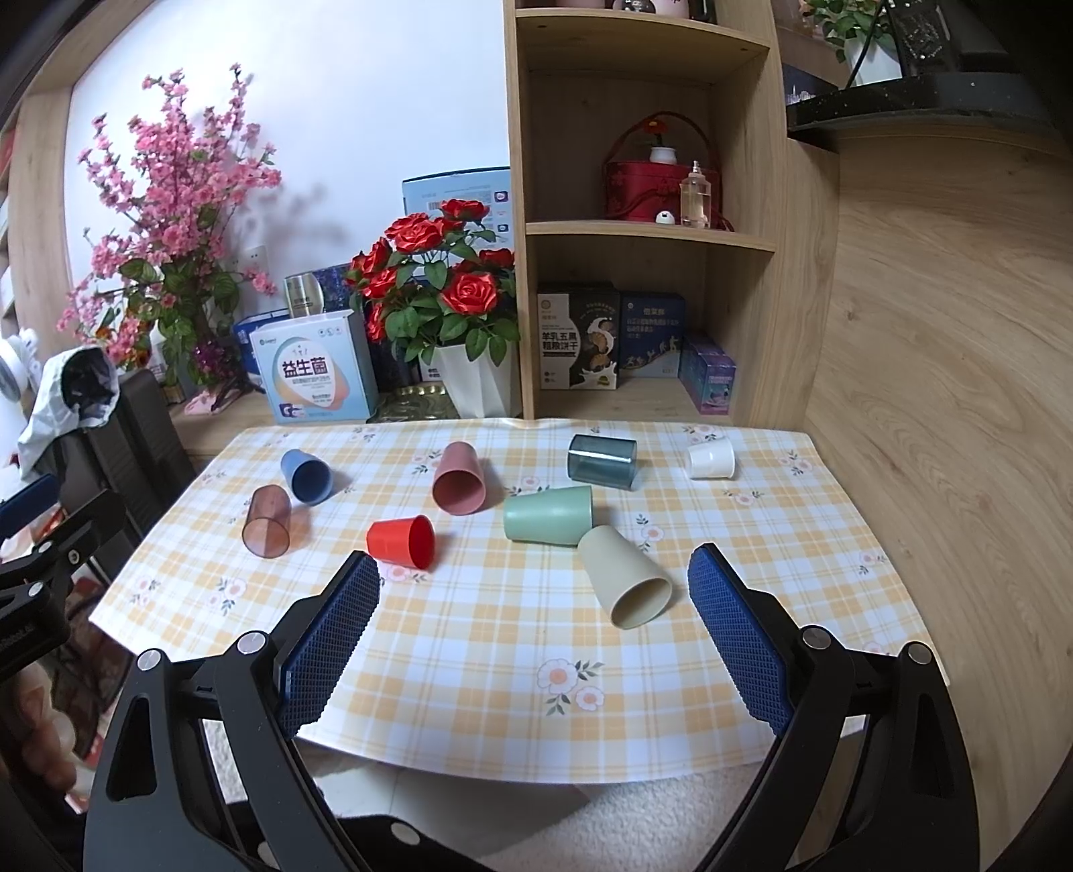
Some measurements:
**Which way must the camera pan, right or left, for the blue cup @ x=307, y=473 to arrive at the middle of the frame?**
left

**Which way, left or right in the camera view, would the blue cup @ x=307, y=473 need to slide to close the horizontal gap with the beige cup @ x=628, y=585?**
right

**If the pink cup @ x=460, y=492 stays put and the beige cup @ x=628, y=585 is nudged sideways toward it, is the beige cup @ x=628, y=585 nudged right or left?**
left

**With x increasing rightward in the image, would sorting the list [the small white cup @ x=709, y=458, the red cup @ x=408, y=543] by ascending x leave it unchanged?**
no

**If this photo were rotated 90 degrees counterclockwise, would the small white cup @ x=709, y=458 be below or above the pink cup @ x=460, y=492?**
above

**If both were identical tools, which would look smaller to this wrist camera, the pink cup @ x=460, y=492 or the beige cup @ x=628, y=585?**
the pink cup

